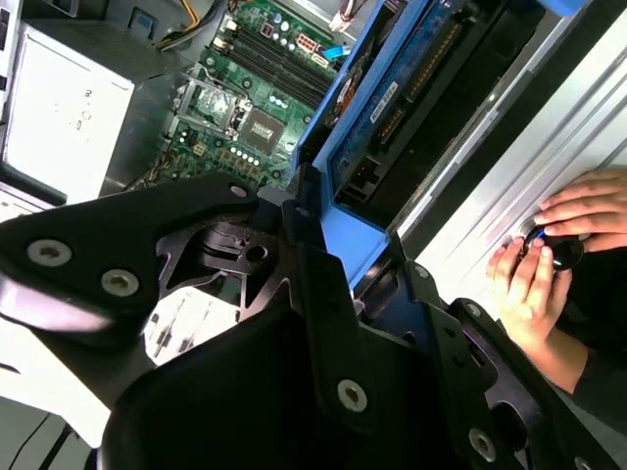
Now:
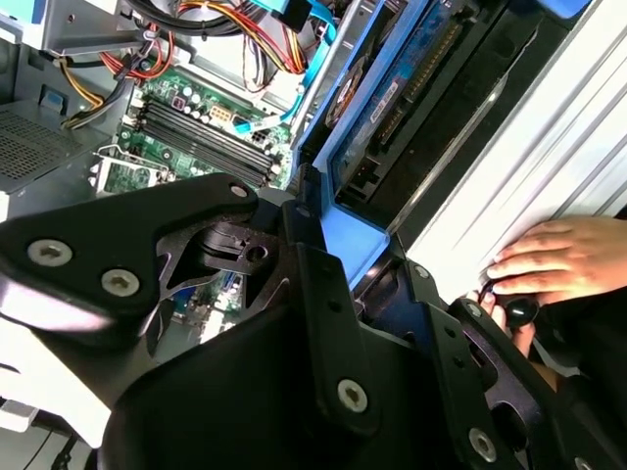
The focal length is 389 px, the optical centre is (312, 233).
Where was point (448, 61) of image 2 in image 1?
moved
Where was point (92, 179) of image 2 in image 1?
[177, 101]
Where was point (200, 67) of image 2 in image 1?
out of view
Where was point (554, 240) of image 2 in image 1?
[603, 186]
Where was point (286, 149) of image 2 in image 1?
hidden
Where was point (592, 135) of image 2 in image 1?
out of view
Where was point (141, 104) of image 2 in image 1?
[234, 27]
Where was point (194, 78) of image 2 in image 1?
[282, 8]
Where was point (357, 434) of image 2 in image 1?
on the gripper
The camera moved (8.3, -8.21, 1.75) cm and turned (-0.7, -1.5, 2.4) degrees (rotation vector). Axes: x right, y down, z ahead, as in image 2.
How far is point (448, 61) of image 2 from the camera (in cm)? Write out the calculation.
In image 1: it moved, so can't triangulate
Depth by eye ≈ 12.1 cm
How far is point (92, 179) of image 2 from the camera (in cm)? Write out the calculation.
In image 1: (177, 101)
Lens distortion: small
Corrected for the turn = (177, 101) rotated by (0.7, 1.5, -2.4) degrees = (182, 102)
Disparity in x = 182 - 92 = 90 px
Pixels from centre = 182 - 312 = -130 px
Depth = (focal length * move right - pixels from centre * move ahead) / disparity = (389 * 8.3 - (-130) * 1.75) / 90 = (3228.7 - (-227.5)) / 90 = 3456.2 / 90 = 38.4 cm
